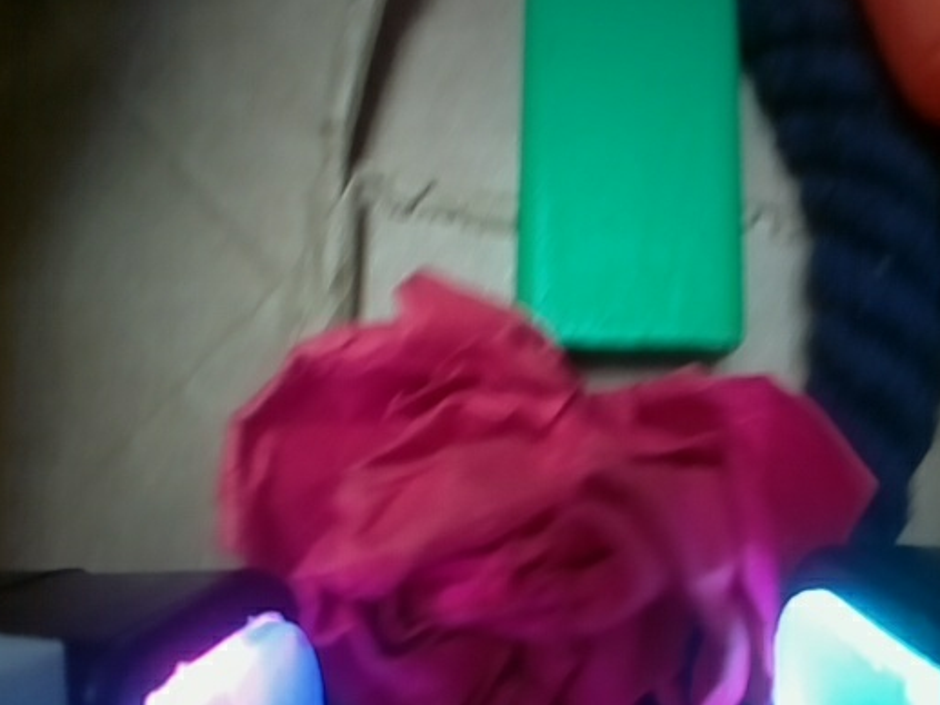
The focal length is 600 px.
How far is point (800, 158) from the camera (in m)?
0.086
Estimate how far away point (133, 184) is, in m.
0.099
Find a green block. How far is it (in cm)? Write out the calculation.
Position in the image: (631, 155)
Edges: (520, 153), (740, 153)
Apparent span = 740 - 520 = 220 px
Actual span ≈ 2.9 cm
Depth = focal length · actual span / apparent span = 600 · 2.9 / 220 = 7.9 cm
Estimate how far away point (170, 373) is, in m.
0.097
